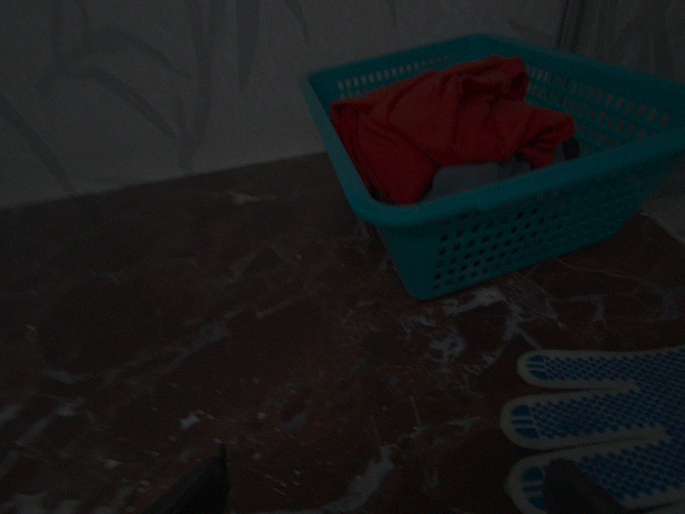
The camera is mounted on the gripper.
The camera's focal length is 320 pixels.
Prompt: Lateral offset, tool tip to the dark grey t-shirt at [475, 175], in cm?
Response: right by 7.0 cm

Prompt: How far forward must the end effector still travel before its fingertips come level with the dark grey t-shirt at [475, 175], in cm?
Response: ~17.4 cm

